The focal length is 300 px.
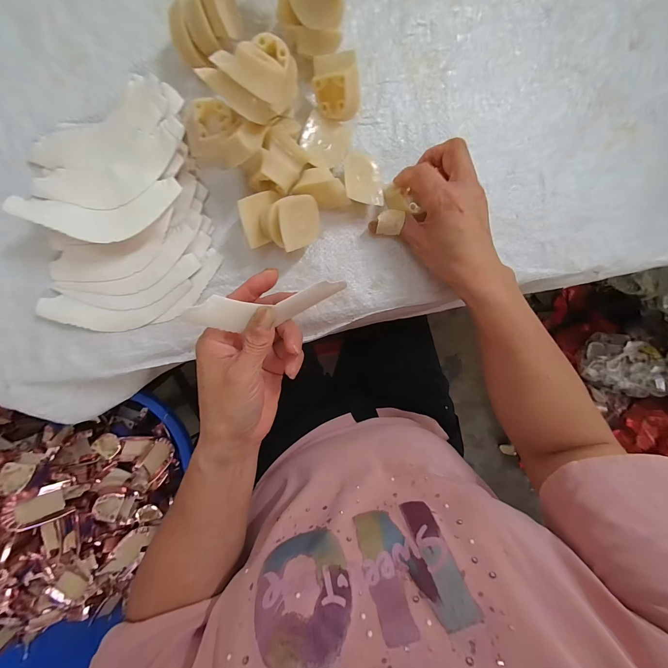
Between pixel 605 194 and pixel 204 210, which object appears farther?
pixel 605 194

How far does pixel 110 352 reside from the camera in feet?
0.867

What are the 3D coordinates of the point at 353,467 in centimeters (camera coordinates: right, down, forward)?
(1.8, 12.3, 28.0)

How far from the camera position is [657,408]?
3.075 feet

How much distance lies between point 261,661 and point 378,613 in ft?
0.225

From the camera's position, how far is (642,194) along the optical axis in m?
0.328

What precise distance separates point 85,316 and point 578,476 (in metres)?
0.411

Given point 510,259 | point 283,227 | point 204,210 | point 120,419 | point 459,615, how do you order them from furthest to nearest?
point 120,419 → point 510,259 → point 204,210 → point 283,227 → point 459,615

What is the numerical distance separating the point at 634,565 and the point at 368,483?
169 millimetres

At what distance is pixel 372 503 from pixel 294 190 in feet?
0.876

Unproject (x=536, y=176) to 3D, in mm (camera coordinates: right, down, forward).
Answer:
(209, -162, 312)

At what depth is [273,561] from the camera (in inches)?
8.43

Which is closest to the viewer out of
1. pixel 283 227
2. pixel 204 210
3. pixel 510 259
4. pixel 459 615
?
pixel 459 615

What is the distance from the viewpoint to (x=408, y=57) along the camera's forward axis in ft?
0.945

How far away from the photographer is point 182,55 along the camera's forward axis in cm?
23.8

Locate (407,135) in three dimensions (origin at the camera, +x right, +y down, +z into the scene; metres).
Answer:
(0.070, -0.190, 0.291)

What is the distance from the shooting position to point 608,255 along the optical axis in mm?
333

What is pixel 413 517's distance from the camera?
22.4 cm

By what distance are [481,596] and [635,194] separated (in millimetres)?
414

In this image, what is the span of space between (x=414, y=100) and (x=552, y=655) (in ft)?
1.338

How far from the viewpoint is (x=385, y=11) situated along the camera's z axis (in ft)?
0.922

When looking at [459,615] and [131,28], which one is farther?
[131,28]
